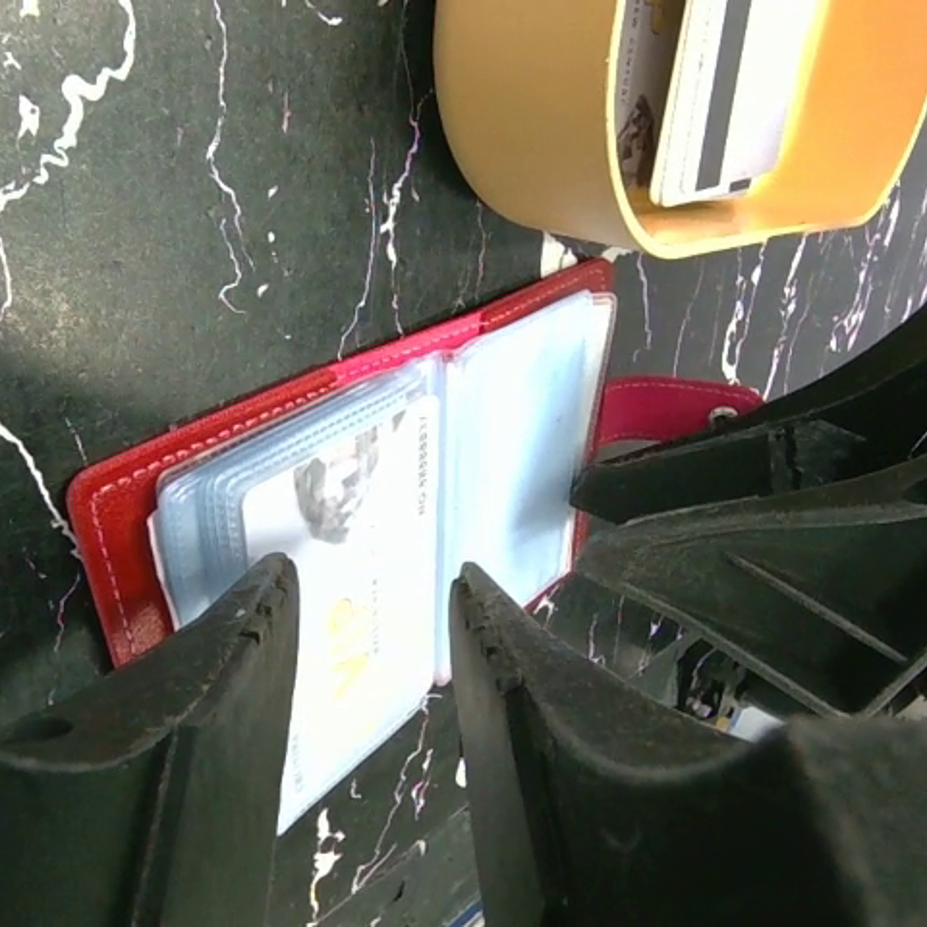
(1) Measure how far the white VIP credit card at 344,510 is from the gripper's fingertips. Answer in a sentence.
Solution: The white VIP credit card at 344,510 lies roughly 1.9 cm from the fingertips.
